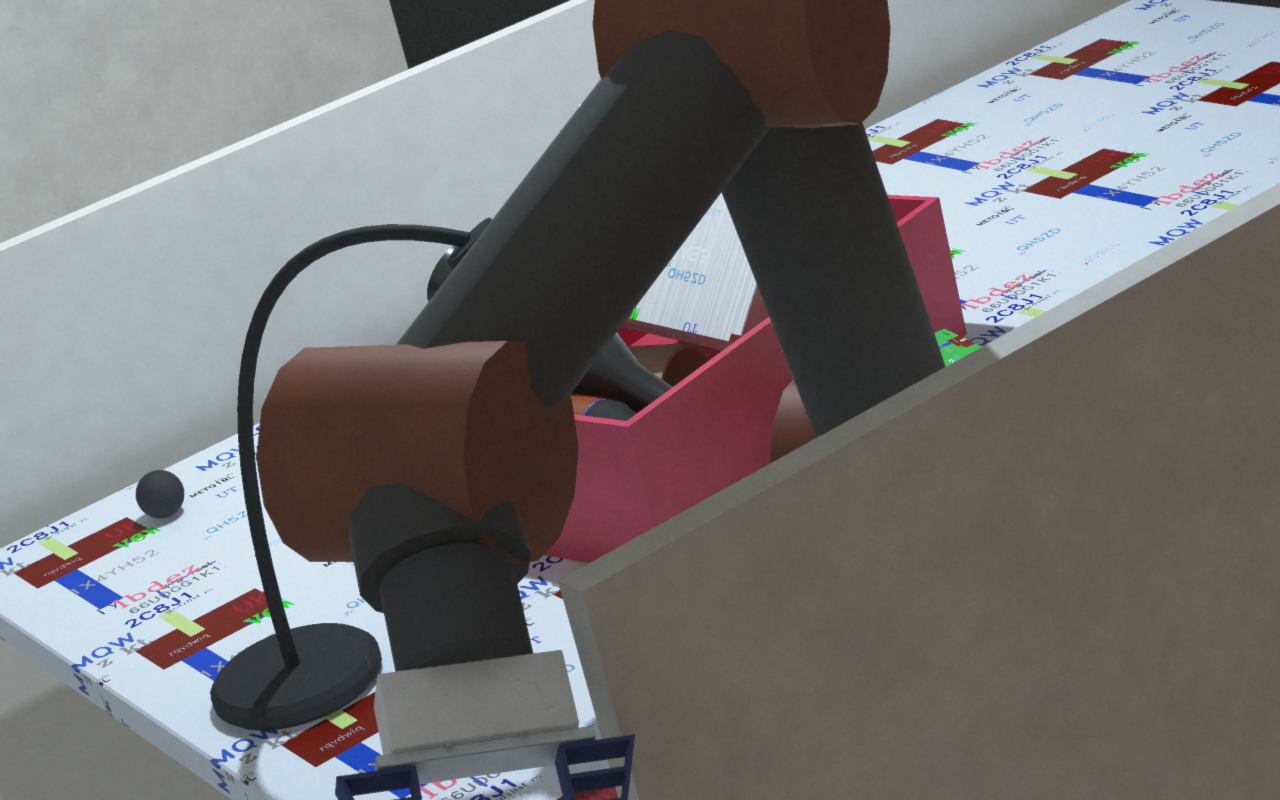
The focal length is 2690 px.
For point x=817, y=153 and the ball at x=160, y=494, whose distance to the camera is larger?
[A] point x=817, y=153
[B] the ball at x=160, y=494
B
Say the depth of point x=945, y=312.
[A] 387 cm
[B] 214 cm
B
Depth estimate for point x=655, y=341, please.
[A] 440 cm
[B] 230 cm
B
